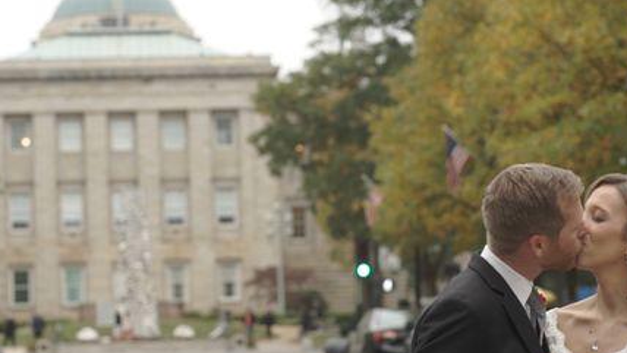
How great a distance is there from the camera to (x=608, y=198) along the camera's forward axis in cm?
586

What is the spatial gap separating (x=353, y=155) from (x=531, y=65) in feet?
88.3

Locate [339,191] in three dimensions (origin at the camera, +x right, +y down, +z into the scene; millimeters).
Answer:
(806, 460, 61267)

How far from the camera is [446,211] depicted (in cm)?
4624

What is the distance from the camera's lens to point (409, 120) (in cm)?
4710

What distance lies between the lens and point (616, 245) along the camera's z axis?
5.79m

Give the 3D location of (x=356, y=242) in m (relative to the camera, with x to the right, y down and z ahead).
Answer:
(1.44, 2.19, 64.78)

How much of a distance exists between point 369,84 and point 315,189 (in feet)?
12.3

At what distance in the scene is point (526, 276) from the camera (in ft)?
17.8

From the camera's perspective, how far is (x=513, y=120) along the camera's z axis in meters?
36.5

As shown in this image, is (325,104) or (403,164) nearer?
(403,164)

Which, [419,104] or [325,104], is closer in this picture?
[419,104]

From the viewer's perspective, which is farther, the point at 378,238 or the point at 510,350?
the point at 378,238

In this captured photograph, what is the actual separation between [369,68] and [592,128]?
30762 mm

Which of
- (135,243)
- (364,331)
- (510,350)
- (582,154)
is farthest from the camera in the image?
(135,243)

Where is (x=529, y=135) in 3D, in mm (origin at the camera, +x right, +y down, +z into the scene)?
(3887, -738, 35117)

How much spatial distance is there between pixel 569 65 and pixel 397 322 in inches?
367

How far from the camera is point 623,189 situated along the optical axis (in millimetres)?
5849

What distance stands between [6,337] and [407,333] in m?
39.7

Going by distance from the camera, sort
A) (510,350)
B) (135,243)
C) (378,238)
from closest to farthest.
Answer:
(510,350) → (378,238) → (135,243)

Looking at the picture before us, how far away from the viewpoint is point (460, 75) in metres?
45.1

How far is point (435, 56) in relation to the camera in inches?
1817

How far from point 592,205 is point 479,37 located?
3437cm
